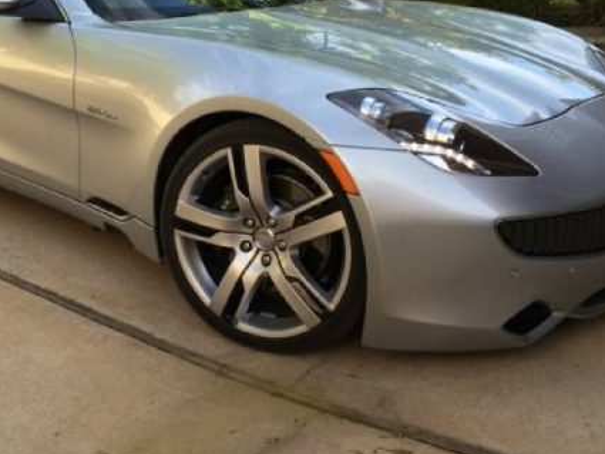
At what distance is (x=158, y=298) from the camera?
3.42 meters

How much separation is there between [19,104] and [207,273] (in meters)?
1.07

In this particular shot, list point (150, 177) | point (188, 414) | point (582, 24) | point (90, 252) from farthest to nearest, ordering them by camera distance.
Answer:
point (582, 24) → point (90, 252) → point (150, 177) → point (188, 414)

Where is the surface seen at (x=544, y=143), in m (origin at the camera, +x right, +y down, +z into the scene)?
(0.73, -0.26, 2.90)

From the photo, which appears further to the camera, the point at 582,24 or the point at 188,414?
the point at 582,24

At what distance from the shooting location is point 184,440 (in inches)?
102

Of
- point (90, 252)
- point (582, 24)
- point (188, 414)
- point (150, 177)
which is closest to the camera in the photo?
point (188, 414)

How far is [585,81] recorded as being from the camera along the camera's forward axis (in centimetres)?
352

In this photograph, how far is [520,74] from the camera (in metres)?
3.31

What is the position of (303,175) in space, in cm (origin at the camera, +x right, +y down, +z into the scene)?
(0, -16, 293)

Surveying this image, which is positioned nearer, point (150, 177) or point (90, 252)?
point (150, 177)

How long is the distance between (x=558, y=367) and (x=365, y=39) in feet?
4.18

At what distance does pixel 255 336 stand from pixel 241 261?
25 centimetres

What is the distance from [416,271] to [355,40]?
3.20 feet

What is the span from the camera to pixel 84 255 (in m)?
3.74

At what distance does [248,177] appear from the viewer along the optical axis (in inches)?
117

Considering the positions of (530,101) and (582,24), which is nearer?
(530,101)

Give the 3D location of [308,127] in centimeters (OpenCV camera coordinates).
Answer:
(2, -30, 280)

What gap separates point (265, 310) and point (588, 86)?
144 centimetres

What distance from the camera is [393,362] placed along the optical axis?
3051 millimetres

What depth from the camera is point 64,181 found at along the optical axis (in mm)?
3464

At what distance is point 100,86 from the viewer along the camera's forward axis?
10.6 ft

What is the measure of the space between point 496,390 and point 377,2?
79.9 inches
